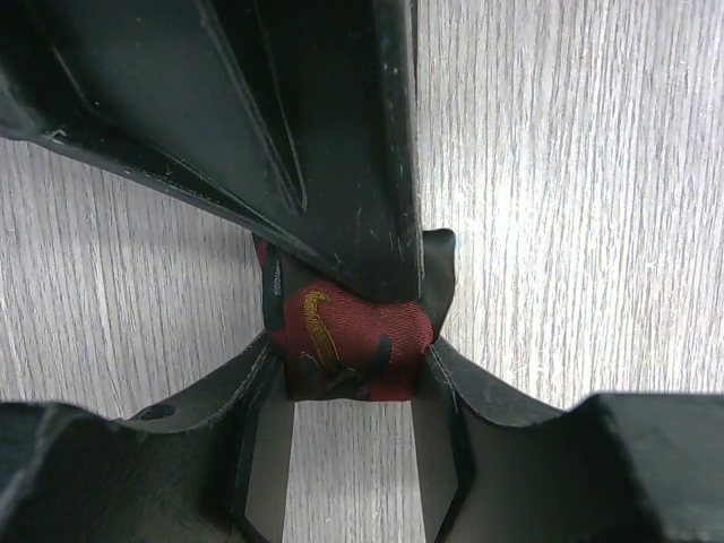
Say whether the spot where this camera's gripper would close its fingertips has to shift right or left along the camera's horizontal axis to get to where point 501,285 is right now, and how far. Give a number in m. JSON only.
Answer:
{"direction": "right", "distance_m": 0.050}

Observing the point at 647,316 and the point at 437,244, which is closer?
the point at 437,244

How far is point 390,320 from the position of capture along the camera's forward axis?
10.9cm

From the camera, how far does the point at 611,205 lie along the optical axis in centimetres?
14.4

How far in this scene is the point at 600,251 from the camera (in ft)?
0.482

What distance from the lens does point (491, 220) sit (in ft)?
0.479

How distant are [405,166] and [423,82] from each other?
8.0 cm

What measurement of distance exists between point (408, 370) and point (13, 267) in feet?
0.467

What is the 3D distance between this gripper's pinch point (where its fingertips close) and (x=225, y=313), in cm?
4.5

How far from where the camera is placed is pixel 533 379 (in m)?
0.155

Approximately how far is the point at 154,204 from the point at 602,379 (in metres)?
0.165

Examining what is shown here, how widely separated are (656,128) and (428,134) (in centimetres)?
7.3

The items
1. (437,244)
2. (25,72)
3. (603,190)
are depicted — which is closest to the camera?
(25,72)

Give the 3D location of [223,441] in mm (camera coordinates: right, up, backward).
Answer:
(-20, -24, -62)

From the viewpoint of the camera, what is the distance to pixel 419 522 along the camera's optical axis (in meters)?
0.166

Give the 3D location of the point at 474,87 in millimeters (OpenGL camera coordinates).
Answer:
(35, 59, -139)

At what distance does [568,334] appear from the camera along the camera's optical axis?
0.152m

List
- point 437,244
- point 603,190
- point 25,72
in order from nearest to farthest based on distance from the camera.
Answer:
point 25,72, point 437,244, point 603,190

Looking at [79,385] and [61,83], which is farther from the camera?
[79,385]

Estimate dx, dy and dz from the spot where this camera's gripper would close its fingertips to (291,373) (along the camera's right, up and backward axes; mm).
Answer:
(-15, -7, 37)

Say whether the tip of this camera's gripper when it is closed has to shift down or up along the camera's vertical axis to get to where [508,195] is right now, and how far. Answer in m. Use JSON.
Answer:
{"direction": "up", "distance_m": 0.044}

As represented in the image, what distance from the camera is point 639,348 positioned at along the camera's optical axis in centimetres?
15.2

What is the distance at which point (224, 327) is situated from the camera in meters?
0.155

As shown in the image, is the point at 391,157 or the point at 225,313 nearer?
the point at 391,157

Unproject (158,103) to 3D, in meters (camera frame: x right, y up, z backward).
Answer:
(-0.033, 0.027, -0.071)

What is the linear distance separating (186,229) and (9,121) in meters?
0.084

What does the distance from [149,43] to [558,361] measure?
148 mm
